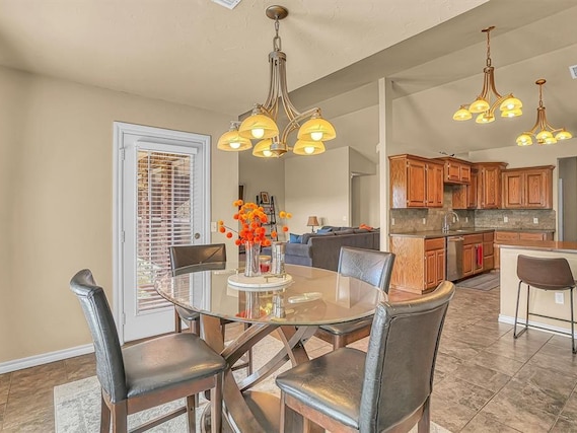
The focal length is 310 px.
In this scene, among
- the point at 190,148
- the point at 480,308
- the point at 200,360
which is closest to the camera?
the point at 200,360

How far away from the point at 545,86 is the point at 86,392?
716cm

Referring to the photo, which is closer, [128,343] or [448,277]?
[128,343]

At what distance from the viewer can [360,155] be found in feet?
29.8

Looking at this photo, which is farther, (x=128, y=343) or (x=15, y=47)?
(x=128, y=343)

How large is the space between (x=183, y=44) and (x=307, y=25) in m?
0.90

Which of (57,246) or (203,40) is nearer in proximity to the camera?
(203,40)

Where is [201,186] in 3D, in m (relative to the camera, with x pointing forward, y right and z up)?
(3.62, -1.01, 0.35)

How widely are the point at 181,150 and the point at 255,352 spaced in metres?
2.26

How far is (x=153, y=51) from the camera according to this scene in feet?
7.68

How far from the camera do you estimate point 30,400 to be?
220cm

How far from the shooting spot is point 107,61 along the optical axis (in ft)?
8.15

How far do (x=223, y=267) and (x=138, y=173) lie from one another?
1.41 m

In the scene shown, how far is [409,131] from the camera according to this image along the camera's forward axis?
6994 mm

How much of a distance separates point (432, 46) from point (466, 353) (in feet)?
11.7

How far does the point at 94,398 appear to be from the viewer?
2212 mm

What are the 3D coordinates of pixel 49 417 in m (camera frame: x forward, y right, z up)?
(2.01, -1.54, -1.29)

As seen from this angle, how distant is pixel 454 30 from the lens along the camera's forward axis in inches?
142

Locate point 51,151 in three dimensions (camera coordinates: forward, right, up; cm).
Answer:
(277, -211, 58)

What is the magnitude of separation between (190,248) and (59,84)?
1885mm

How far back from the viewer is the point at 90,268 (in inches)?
117

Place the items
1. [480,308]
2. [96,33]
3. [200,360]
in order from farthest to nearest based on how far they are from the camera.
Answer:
1. [480,308]
2. [96,33]
3. [200,360]

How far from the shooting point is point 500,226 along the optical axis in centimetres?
729
